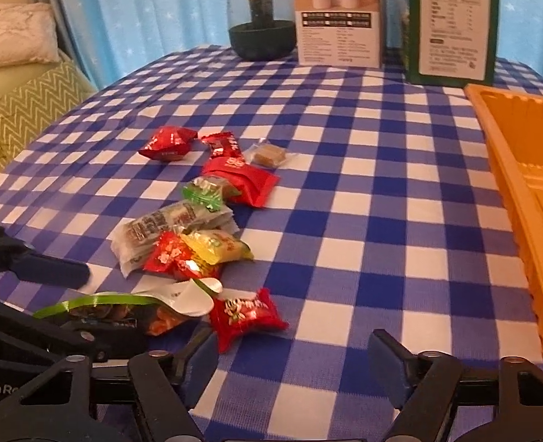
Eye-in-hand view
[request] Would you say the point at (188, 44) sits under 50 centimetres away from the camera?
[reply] no
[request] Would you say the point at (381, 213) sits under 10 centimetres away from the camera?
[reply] no
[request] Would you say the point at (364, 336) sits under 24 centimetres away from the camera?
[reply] yes
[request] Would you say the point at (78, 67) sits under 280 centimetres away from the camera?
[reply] yes
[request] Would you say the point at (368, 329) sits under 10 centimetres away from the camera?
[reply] no
